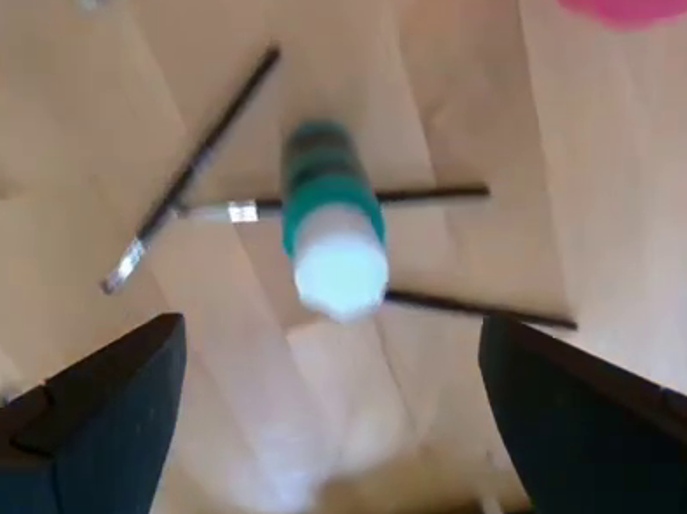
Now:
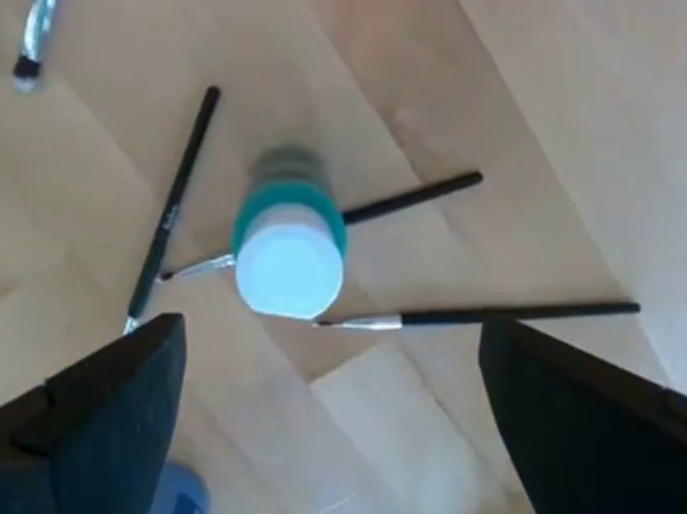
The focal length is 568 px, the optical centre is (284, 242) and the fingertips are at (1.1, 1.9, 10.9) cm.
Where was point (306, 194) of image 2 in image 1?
[358, 194]
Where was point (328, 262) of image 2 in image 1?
[376, 271]
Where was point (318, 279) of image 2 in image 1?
[363, 283]
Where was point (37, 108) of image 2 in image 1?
[93, 24]
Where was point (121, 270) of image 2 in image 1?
[138, 196]
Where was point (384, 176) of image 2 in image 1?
[404, 167]
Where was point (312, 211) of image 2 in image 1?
[366, 219]
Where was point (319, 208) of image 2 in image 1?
[370, 213]
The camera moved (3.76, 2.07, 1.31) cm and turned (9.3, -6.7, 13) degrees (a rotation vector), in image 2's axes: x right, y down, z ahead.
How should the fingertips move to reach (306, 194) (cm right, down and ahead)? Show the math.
In image 1: (358, 194)
Lens distortion: small
With the camera's turn undone = (358, 194) rotated by (-9.3, 6.7, -13) degrees = (424, 262)
Disparity in x = 424 - 306 = 118 px
Pixels from centre = 424 - 284 = 140 px
Depth = (focal length * move right - pixels from centre * move ahead) / disparity = (568 * 3.76 - 140 * 1.31) / 118 = (2135.68 - 183.4) / 118 = 1952.28 / 118 = 16.5 cm
Right of the camera = (x - centre x) * depth / focal length = (306 - 284) * 16.5 / 568 = 0.6 cm
Down from the camera = (y - centre y) * depth / focal length = (194 - 242) * 16.5 / 568 = -1.4 cm
Offset = (right, down, depth) - fingertips = (0.6, -1.4, 16.5) - (1.1, 1.9, 10.9) = (-0.5, -3.3, 5.6) cm
Between the fingers? no
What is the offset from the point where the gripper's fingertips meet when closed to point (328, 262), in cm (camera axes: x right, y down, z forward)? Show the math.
In image 1: (376, 271)
Lens distortion: small
With the camera's turn undone = (376, 271) rotated by (-9.3, 6.7, -13) degrees = (463, 336)
Disparity in x = 463 - 328 = 135 px
Pixels from centre = 463 - 284 = 179 px
Depth = (focal length * move right - pixels from centre * move ahead) / disparity = (568 * 3.76 - 179 * 1.31) / 135 = (2135.68 - 234.49) / 135 = 1901.19 / 135 = 14.1 cm
Right of the camera = (x - centre x) * depth / focal length = (328 - 284) * 14.1 / 568 = 1.1 cm
Down from the camera = (y - centre y) * depth / focal length = (262 - 242) * 14.1 / 568 = 0.5 cm
Offset = (right, down, depth) - fingertips = (1.1, 0.5, 14.1) - (1.1, 1.9, 10.9) = (0.0, -1.4, 3.2) cm
Between the fingers? no
